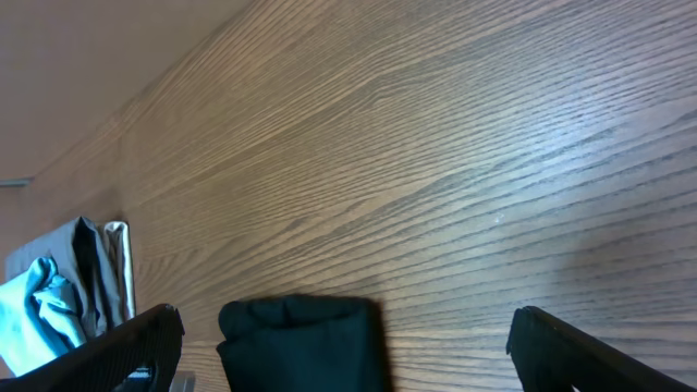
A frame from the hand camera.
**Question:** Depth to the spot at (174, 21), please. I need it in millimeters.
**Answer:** 401

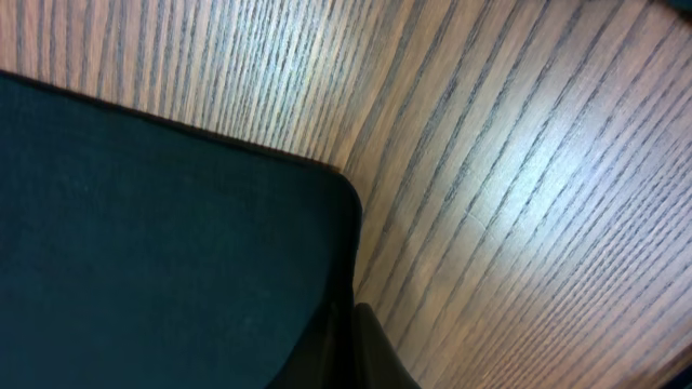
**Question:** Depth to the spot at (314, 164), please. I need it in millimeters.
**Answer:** 143

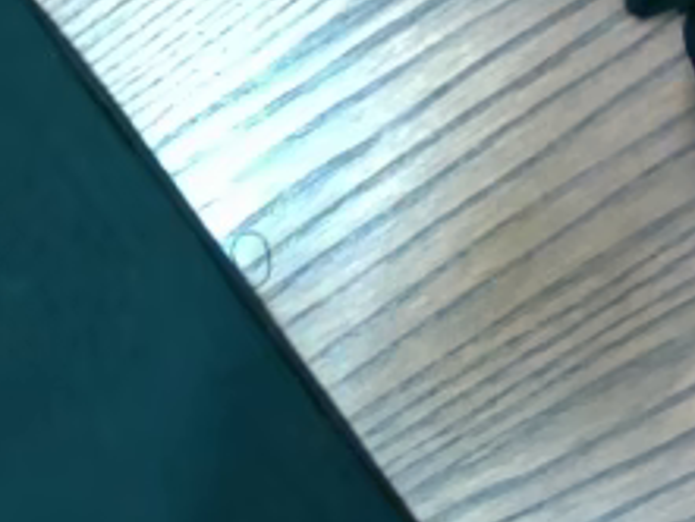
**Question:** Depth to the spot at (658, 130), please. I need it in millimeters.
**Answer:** 278

